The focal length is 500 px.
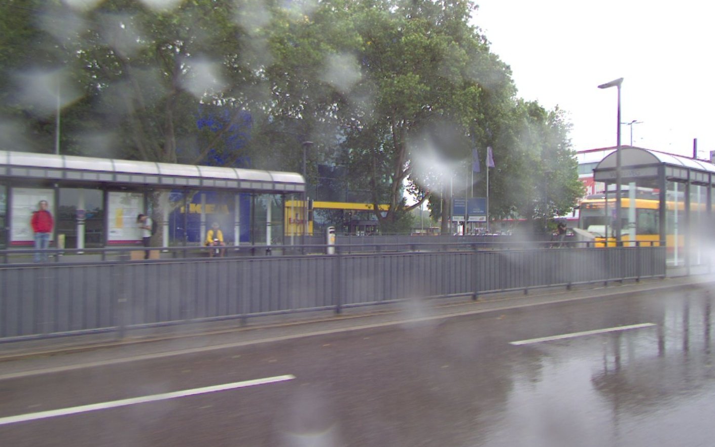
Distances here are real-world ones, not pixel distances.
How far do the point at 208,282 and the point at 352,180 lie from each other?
120 ft

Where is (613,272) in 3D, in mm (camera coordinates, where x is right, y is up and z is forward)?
(5698, -1043, 11407)

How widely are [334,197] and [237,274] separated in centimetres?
5965

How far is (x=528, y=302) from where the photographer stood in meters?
8.70

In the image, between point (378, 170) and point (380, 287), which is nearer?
point (380, 287)

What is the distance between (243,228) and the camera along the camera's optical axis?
5865cm

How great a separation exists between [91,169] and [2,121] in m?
13.5

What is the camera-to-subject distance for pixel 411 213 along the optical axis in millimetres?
40715

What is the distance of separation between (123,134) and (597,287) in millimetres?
23865

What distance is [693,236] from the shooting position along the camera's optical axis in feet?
46.9

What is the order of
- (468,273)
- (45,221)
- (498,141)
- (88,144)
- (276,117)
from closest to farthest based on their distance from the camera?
1. (468,273)
2. (45,221)
3. (88,144)
4. (276,117)
5. (498,141)

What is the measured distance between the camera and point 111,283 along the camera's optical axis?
522 cm

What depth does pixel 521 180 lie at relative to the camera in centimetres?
5278

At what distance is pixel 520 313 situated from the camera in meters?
7.72

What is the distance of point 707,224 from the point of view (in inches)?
586

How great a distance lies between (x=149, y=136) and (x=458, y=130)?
2019 cm

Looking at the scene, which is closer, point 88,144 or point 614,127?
point 614,127

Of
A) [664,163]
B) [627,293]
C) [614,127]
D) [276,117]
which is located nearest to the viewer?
[627,293]

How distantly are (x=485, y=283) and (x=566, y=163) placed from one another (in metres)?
57.2

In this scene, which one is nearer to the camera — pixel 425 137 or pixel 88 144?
pixel 88 144

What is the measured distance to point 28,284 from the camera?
4796 mm

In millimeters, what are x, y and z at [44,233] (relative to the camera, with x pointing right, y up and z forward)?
(-9469, -278, 14729)

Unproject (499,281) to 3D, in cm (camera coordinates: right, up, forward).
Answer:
(254, -100, 910)
